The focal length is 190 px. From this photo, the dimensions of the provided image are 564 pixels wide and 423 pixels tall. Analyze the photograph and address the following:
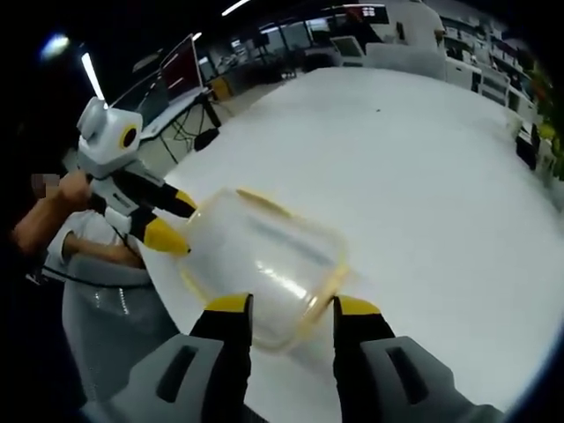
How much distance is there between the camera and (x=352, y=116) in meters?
0.374

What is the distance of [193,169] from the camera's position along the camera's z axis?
43.7cm

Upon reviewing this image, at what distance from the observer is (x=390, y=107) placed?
0.366 meters

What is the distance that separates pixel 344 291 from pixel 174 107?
0.811 metres

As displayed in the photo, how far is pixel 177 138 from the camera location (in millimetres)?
808

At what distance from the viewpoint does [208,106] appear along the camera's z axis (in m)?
0.683

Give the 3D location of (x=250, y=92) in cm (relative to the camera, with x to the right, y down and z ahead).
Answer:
(-91.1, -282.8, 363.4)

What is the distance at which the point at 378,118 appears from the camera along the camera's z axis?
345 mm

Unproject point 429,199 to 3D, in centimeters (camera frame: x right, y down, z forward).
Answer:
(19.1, -1.9, 20.2)

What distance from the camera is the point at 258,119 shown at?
0.509 meters

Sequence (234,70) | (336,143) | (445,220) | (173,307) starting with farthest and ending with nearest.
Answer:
(234,70)
(336,143)
(173,307)
(445,220)

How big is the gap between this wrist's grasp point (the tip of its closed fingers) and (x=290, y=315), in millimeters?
56

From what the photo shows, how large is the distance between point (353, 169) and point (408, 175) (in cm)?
8.8

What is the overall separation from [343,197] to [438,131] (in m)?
0.289

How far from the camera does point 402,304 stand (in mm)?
147

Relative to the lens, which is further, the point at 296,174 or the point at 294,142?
the point at 294,142

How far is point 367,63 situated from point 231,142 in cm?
86.7

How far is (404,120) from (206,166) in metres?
0.482

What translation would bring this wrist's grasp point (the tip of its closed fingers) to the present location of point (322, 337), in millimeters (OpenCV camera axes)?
(22, 66, 26)

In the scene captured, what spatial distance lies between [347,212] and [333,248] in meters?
0.055

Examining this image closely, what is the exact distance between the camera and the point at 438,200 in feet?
0.644

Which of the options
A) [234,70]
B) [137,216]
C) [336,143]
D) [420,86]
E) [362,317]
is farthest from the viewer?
[234,70]

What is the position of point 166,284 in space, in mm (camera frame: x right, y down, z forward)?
(-205, 117, 243)

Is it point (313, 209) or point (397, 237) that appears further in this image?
point (313, 209)

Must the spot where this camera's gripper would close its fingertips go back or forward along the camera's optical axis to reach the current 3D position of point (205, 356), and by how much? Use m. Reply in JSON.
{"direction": "back", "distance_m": 0.084}

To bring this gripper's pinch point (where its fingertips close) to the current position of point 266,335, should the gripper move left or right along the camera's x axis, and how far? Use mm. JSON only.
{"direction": "left", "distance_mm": 35}

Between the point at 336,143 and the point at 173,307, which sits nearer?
the point at 173,307
